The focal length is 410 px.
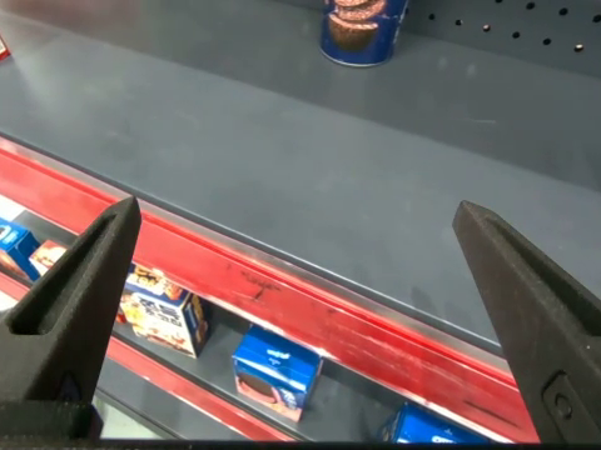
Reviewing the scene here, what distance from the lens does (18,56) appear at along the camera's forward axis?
13.60 inches

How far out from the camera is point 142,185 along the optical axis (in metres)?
0.27

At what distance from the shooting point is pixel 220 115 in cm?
31.6

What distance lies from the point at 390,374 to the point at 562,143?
0.23m

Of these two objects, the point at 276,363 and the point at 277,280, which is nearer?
the point at 277,280

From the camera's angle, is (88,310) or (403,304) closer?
(88,310)

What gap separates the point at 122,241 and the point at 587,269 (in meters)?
0.27

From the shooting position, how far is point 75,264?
0.09m

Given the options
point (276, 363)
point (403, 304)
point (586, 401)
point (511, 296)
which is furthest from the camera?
point (276, 363)

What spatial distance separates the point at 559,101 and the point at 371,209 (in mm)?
222

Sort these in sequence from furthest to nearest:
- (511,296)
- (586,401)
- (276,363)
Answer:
(276,363) > (511,296) > (586,401)

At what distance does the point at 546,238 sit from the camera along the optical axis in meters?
0.28

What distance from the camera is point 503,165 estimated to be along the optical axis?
0.32 m

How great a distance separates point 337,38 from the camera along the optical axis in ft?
1.17

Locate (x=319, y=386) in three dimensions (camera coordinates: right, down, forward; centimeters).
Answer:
(2.6, 22.6, 57.6)

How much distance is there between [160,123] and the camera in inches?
11.97

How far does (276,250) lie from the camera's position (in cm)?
24.9

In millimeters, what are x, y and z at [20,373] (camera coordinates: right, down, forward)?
(-46, 25, 64)

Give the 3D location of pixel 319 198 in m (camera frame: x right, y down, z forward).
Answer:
(0.013, -0.018, 0.278)

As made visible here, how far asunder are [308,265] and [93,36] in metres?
0.31

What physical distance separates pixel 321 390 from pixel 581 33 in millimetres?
492

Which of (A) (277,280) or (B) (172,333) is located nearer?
(A) (277,280)

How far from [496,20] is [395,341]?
1.017ft
